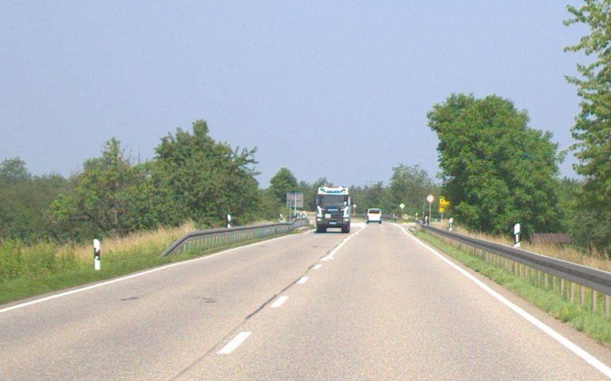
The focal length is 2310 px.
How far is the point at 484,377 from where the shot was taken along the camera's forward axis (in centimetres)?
2150

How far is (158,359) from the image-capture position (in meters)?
23.4

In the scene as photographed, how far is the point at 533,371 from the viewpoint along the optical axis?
73.9ft

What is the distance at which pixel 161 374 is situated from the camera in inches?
836

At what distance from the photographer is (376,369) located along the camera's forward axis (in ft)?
74.1
